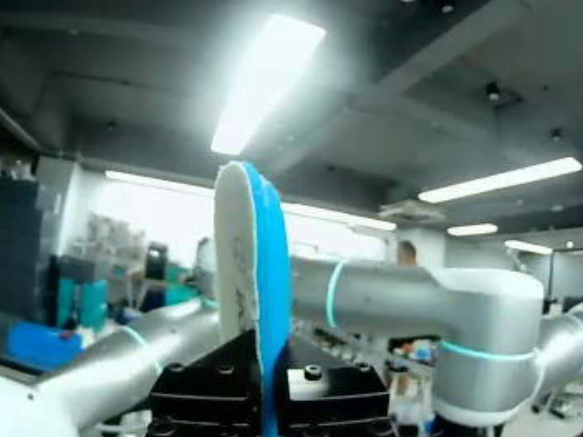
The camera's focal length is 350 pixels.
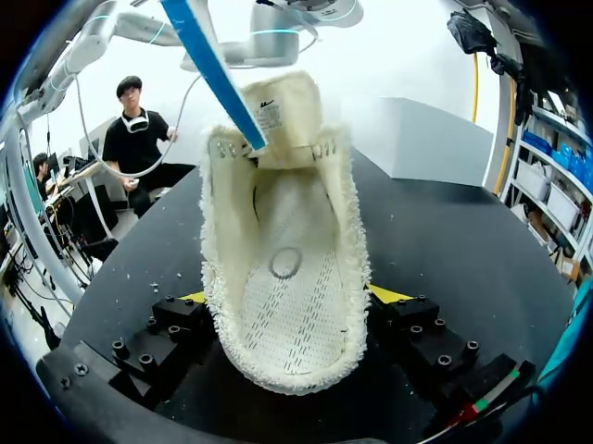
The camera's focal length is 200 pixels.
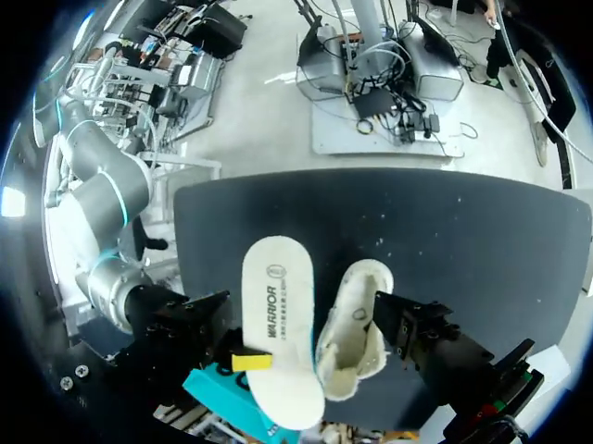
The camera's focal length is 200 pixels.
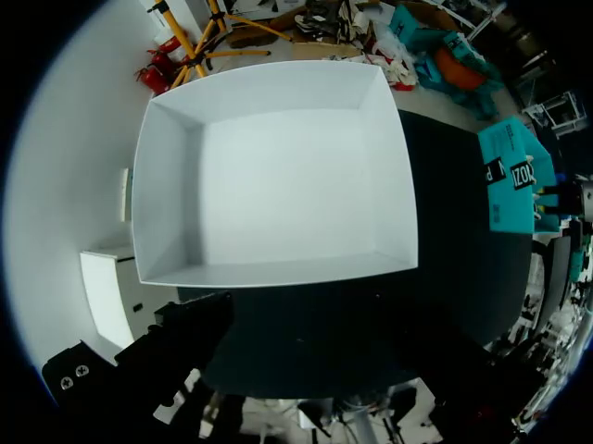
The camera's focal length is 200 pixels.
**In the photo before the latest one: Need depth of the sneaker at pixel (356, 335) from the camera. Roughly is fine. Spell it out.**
Twenty-nine centimetres

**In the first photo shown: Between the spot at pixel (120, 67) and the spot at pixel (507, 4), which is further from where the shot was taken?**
The spot at pixel (120, 67)

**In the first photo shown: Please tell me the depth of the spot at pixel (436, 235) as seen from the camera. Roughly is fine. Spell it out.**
Five hundred thirty-six centimetres

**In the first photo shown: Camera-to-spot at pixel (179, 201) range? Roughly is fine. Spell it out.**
Four hundred seventy-eight centimetres

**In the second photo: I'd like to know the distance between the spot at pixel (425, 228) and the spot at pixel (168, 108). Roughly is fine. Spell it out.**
One hundred eighty-six centimetres

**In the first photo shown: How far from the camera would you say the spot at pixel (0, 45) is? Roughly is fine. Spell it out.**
Two hundred thirty-five centimetres

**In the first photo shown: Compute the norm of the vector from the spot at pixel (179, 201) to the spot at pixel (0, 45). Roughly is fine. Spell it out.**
Three hundred twenty-one centimetres

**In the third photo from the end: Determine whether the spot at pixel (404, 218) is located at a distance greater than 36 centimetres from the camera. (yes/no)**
No

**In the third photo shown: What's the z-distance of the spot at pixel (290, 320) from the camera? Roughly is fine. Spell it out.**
Sixteen centimetres

